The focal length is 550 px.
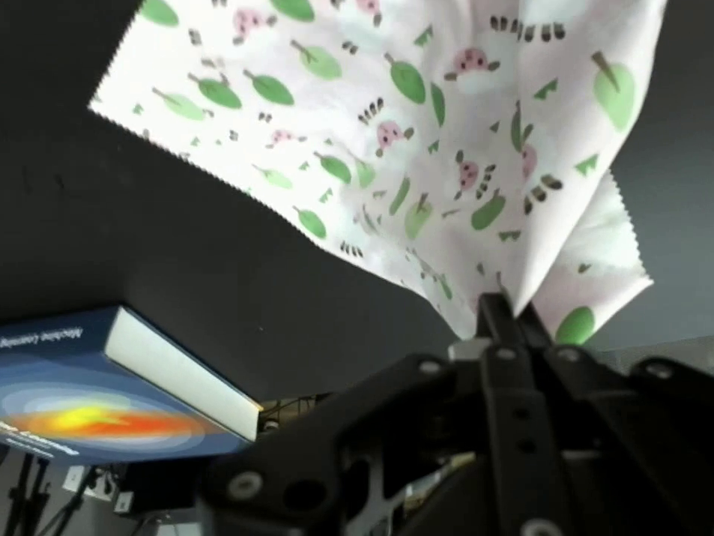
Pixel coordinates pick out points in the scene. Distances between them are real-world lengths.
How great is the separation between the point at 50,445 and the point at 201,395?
217mm

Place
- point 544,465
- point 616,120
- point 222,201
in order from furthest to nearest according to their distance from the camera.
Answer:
1. point 222,201
2. point 616,120
3. point 544,465

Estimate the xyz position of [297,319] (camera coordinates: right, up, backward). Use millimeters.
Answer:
(-44, -39, -418)

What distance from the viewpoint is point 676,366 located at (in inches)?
4.49

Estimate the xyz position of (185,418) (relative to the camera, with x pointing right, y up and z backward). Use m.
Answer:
(-0.151, -0.134, -0.504)

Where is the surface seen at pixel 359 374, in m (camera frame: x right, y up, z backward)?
(0.003, -0.096, -0.495)

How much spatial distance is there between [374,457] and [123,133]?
0.229 meters

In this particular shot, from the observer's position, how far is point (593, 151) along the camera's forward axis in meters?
0.133

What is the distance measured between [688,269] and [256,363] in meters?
0.344

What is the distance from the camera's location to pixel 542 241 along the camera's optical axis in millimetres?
143

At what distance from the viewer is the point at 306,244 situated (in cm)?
34.0

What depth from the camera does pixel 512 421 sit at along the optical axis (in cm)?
9.3

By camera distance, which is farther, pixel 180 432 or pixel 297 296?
pixel 180 432

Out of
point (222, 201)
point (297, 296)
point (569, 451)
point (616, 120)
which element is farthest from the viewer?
point (297, 296)

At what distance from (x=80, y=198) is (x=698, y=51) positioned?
1.032ft

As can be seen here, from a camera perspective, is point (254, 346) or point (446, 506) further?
point (254, 346)

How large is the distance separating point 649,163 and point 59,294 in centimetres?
38.9

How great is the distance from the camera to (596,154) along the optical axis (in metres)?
0.133

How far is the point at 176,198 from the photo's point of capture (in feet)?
1.029

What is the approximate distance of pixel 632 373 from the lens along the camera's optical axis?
11.8cm

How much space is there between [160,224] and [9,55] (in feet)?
0.371

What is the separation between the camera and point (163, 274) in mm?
377

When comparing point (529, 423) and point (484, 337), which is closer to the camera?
point (529, 423)
